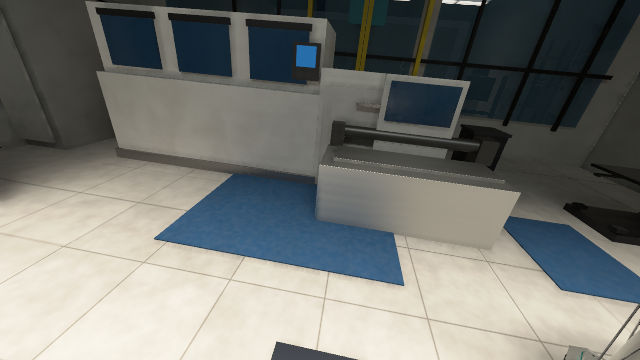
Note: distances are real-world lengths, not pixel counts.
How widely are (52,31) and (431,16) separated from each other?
5.104 m

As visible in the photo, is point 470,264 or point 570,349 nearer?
point 570,349

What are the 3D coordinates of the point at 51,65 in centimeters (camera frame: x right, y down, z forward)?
(-318.5, -135.8, 275.1)

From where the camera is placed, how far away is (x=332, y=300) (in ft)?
4.548

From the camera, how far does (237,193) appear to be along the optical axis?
2.372m

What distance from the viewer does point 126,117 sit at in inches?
107.73

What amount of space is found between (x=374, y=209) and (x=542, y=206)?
232.1 cm

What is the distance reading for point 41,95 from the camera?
8.965ft

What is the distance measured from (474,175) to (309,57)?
178.7 cm

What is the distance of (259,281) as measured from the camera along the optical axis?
1462mm

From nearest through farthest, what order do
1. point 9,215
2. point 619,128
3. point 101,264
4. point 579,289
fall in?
point 101,264 < point 579,289 < point 9,215 < point 619,128

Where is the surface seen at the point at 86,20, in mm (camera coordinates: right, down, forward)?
(-3050, -2084, 3029)

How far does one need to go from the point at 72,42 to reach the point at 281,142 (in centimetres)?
301.2

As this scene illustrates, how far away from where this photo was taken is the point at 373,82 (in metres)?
2.174

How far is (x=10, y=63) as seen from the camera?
2565 mm

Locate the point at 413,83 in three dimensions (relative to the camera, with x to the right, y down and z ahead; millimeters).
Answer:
(816, -842, 2022)

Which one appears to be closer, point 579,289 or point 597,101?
point 579,289

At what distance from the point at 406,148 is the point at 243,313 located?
1930mm

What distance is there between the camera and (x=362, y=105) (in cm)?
219.9

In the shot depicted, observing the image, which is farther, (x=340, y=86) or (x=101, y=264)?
(x=340, y=86)

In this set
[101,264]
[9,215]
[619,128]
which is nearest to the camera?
[101,264]

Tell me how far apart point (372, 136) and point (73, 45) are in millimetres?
3904

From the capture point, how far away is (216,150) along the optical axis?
273.4cm
